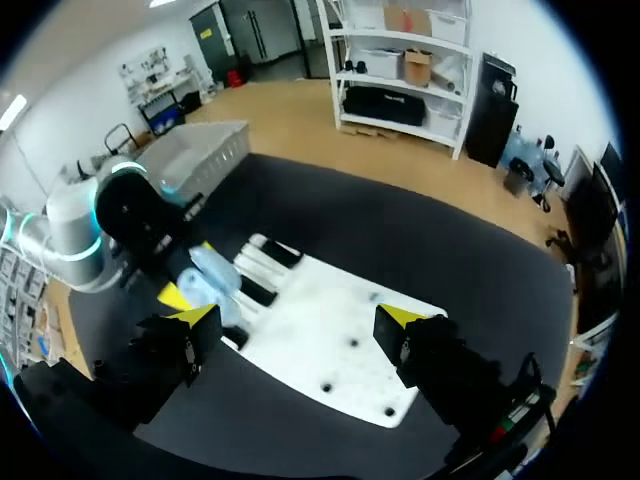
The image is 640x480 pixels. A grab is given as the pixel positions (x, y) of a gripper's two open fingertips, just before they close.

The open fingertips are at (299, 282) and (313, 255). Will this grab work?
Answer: No

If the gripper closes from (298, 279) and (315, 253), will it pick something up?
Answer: No

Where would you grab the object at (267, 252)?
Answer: [[274, 269], [291, 244]]

